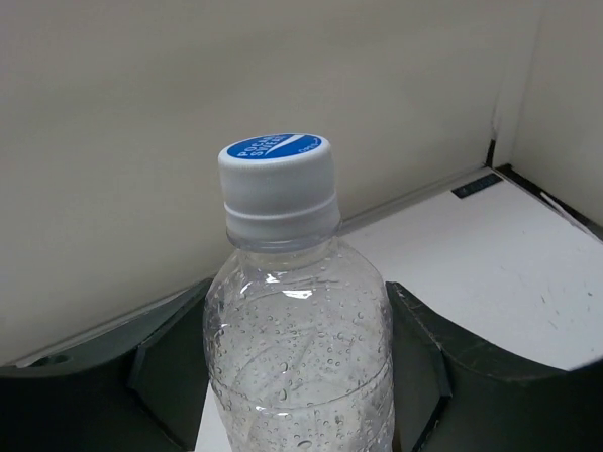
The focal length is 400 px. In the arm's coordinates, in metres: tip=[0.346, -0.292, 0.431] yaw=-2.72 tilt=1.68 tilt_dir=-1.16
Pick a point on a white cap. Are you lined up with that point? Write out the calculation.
White cap: pixel (277, 177)
Spot straight below the gripper: (301, 290)
Gap right in the image ≈ 0.001 m
Gap up in the image ≈ -0.007 m, after correcting for the viewing angle (in raw pixels, the point is above the landing spot)
Image right, in the arm's axes = (cos(yaw), sin(yaw)) = (cos(-2.72), sin(-2.72)) = (-0.912, -0.409)
Image up, in the arm's axes = (-sin(yaw), cos(yaw)) = (0.409, -0.912)
Move = gap right * image right + gap up * image up = 0.001 * (-0.912, -0.409) + (-0.007) * (0.409, -0.912) = (-0.004, 0.006) m
Target = tip + move = (0.346, -0.292) + (-0.004, 0.006) = (0.342, -0.286) m
Length of the move = sqrt((-0.004)^2 + 0.006^2) = 0.007 m
Lined up (within 0.02 m)? 0.007 < 0.02, so yes
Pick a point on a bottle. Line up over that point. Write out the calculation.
Bottle: pixel (299, 332)
Spot straight below the gripper: (301, 290)
Gap right in the image ≈ 0.003 m
Gap up in the image ≈ -0.029 m
Image right, in the arm's axes = (cos(yaw), sin(yaw)) = (cos(-2.72), sin(-2.72)) = (-0.912, -0.409)
Image up, in the arm's axes = (-sin(yaw), cos(yaw)) = (0.409, -0.912)
Move = gap right * image right + gap up * image up = 0.003 * (-0.912, -0.409) + (-0.029) * (0.409, -0.912) = (-0.015, 0.025) m
Target = tip + move = (0.346, -0.292) + (-0.015, 0.025) = (0.331, -0.267) m
Length of the move = sqrt((-0.015)^2 + 0.025^2) = 0.029 m
Lined up to begin with (within 0.02 m)? 0.029 >= 0.02, so no
